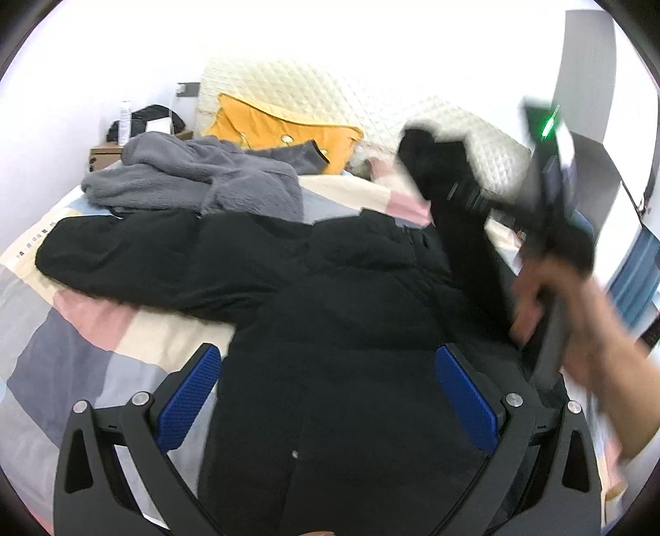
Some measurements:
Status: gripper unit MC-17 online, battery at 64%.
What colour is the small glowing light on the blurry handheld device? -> The small light is green.
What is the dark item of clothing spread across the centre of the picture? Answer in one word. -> Jacket
What's the straight distance from the spot at pixel [285, 128] over to the grey fleece garment at pixel [194, 173]? -> Best guess: 526 mm.
From where this photo was taken, how far away is the quilted cream headboard at pixel [330, 95]? -> About 886 mm.
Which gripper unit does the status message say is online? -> The gripper unit that is online is MC-17.
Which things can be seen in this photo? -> A black jacket, a grey fleece item, a yellow pillow, a bed with patterned bedding, a quilted headboard, a bedside table, a hand holding a dark device, and gripper jaws with blue pads are in view.
What's the camera's distance to the grey fleece garment at pixel [194, 173]? -> The depth is 477 mm.
For my depth test, please say which of the spot at pixel [285, 128] and the large black jacket at pixel [330, 289] is the farther object. -> My answer is the spot at pixel [285, 128].
